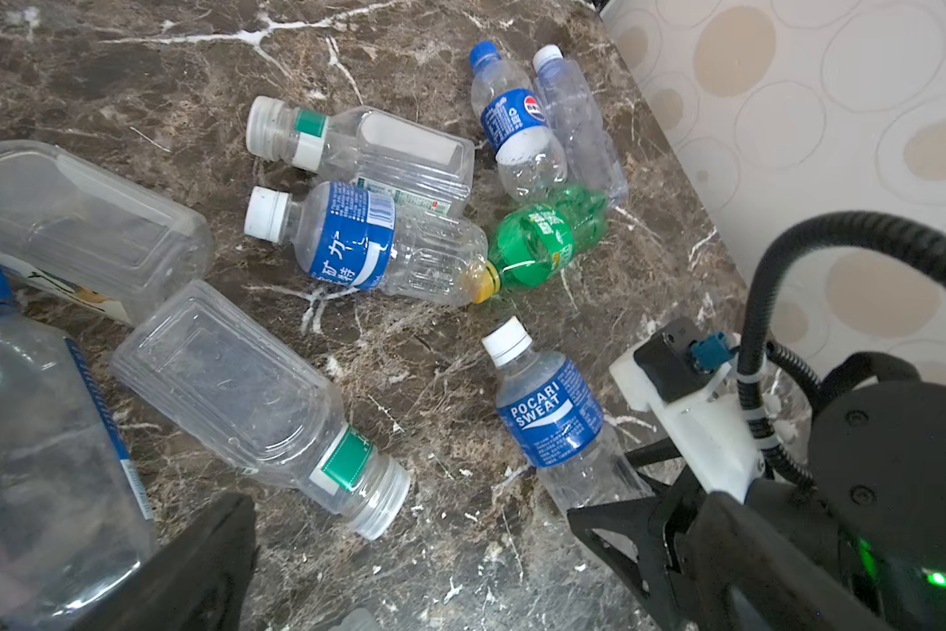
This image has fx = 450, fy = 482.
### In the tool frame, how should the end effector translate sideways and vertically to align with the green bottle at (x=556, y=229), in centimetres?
right 7.1 cm / down 5.0 cm

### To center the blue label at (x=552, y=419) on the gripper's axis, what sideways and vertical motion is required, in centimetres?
right 5.3 cm / down 12.3 cm

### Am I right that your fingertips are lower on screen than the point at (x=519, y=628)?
no

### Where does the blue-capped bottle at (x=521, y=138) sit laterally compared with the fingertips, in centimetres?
right 4.7 cm

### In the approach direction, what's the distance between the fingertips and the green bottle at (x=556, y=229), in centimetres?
around 27.8 cm

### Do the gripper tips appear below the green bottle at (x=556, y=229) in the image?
yes

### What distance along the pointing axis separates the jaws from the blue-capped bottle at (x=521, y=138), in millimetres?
around 347 mm

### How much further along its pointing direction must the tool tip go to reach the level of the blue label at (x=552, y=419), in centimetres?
around 15.3 cm

